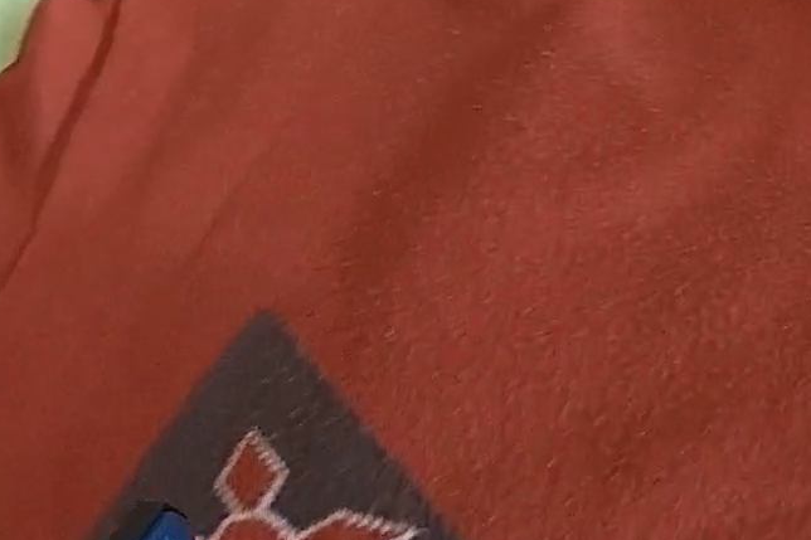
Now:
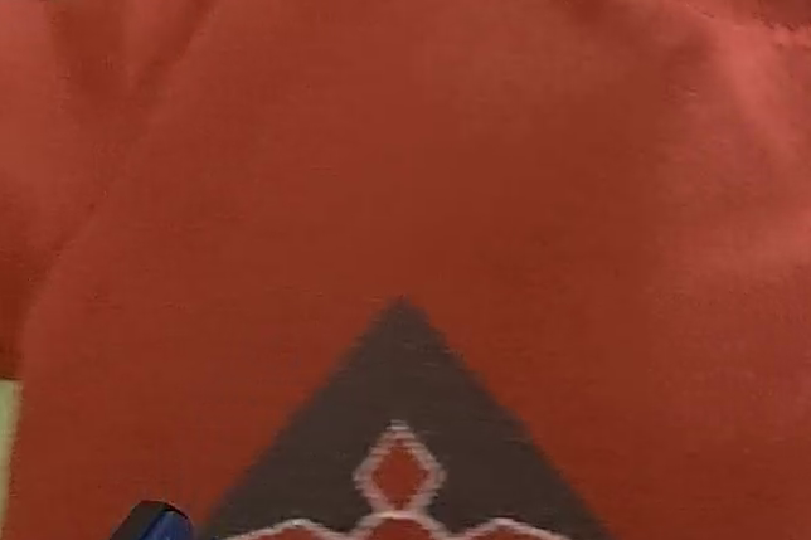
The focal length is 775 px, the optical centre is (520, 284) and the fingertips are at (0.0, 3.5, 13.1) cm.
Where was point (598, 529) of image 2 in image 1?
[436, 513]
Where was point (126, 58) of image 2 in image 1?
[38, 128]
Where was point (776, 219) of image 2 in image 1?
[646, 166]
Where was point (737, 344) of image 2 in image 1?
[595, 306]
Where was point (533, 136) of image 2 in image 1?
[391, 128]
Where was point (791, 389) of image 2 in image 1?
[659, 345]
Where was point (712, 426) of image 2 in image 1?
[562, 395]
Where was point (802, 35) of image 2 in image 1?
out of view
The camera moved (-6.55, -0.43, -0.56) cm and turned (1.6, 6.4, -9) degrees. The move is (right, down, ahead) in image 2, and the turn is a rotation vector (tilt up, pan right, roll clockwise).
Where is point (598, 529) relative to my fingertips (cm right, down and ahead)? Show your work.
Same point in image 1: (436, 513)
Lens distortion: small
Without the rotation = (436, 513) rotated by (-1.6, -6.4, 9) degrees = (308, 518)
Shift in x = 308 - 598 = -290 px
Pixels from centre = 308 - 520 = -212 px
Depth = (focal length · move right - pixels from centre · move ahead) / shift = (775 · (-6.55) - (-212) · (-0.56)) / (-290) = (-5076.25 - 118.72) / (-290) = -5194.97 / (-290) = 17.9 cm
Right of the camera ≈ 1.9 cm
Down from the camera ≈ 5.9 cm
From the fingertips = (right, down, depth) - fingertips = (1.9, 5.9, 17.9) - (0.0, 3.5, 13.1) = (1.9, 2.4, 4.8) cm
Would the fingertips close on that exact spot? no
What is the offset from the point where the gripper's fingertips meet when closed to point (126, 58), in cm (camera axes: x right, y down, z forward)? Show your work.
Same point in image 1: (38, 128)
Lens distortion: too large to triangulate
Estimated depth ≈ 24.8 cm
Right of the camera ≈ -14.4 cm
Down from the camera ≈ -8.3 cm
From the fingertips = (right, down, depth) - fingertips = (-14.4, -8.3, 24.8) - (0.0, 3.5, 13.1) = (-14.4, -11.8, 11.7) cm
Would the fingertips close on that exact spot? no
